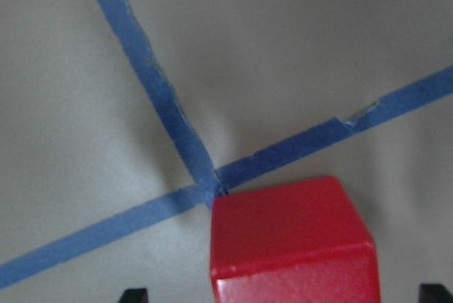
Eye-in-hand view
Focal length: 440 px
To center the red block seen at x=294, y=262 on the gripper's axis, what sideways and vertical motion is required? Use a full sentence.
To line the gripper up with the red block seen at x=294, y=262, it should move 0.1 in to the right and 1.0 in up.

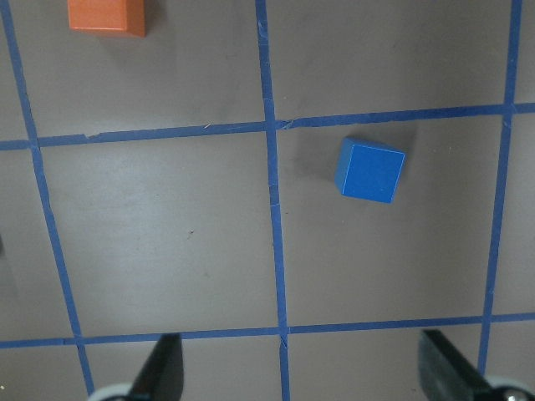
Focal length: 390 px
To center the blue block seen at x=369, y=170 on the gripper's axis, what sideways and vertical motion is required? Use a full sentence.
To line the gripper up with the blue block seen at x=369, y=170, it should move 3.1 in to the right and 2.5 in up.

